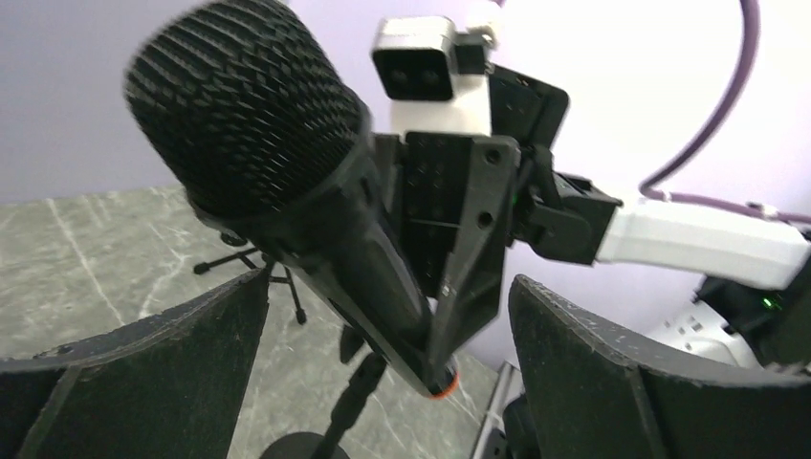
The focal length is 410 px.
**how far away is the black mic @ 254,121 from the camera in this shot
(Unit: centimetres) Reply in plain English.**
From the lens, the black mic @ 254,121 is about 8.1cm away.

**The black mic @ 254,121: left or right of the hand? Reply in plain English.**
Relative to the end effector, the black mic @ 254,121 falls on the left.

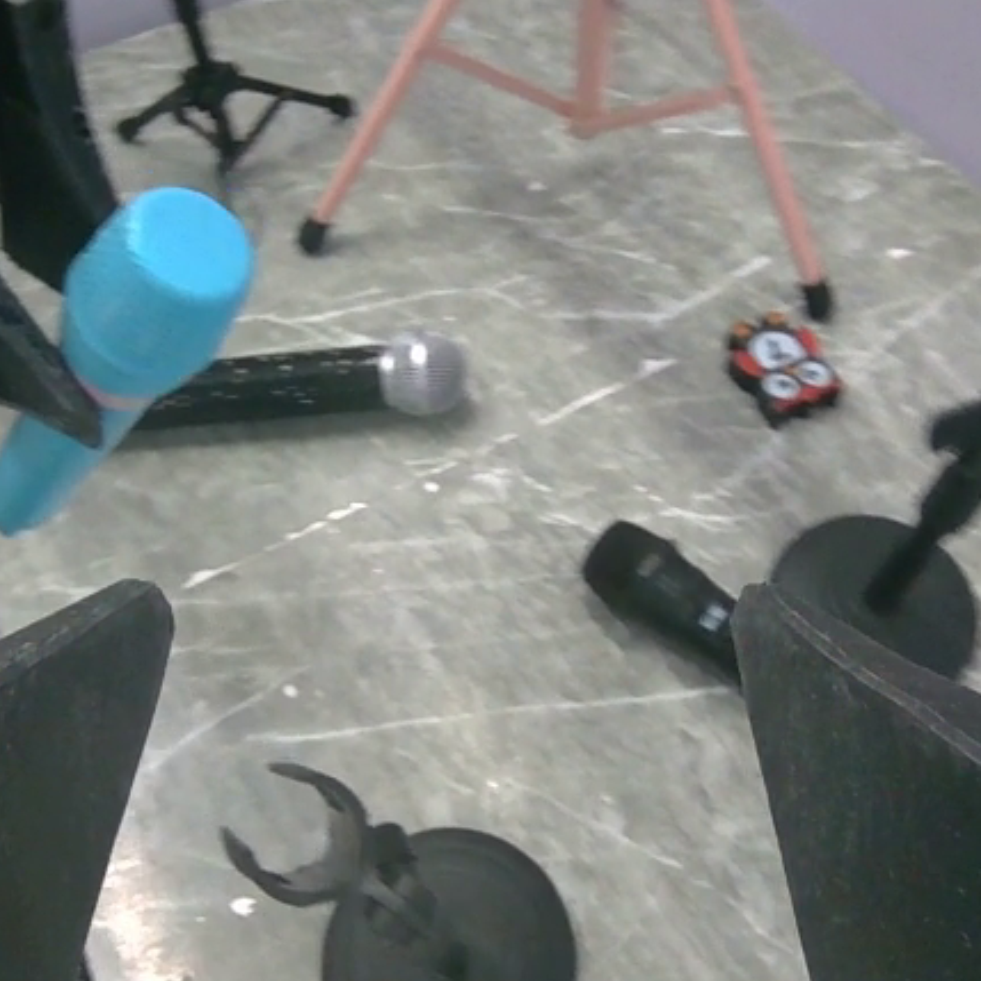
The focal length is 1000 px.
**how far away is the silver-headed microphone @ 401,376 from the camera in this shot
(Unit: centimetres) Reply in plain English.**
From the lens, the silver-headed microphone @ 401,376 is about 57.4cm away.

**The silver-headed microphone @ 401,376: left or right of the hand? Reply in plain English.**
Relative to the end effector, the silver-headed microphone @ 401,376 falls on the left.

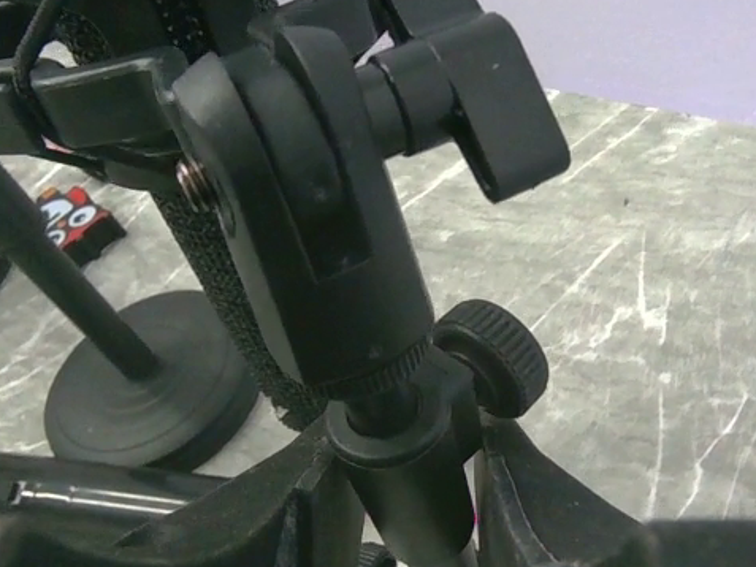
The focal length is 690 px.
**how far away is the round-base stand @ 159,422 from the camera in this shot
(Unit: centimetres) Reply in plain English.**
From the lens, the round-base stand @ 159,422 is about 30.9cm away.

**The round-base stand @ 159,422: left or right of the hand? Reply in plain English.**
Relative to the end effector, the round-base stand @ 159,422 falls on the left.

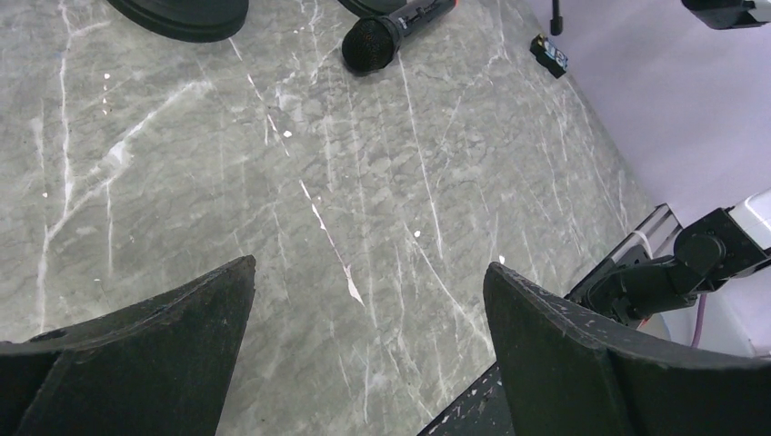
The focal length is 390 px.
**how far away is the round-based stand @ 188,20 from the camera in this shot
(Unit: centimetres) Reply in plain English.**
From the lens, the round-based stand @ 188,20 is about 30.2cm away.

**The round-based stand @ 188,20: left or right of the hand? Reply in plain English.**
Relative to the end effector, the round-based stand @ 188,20 falls on the left.

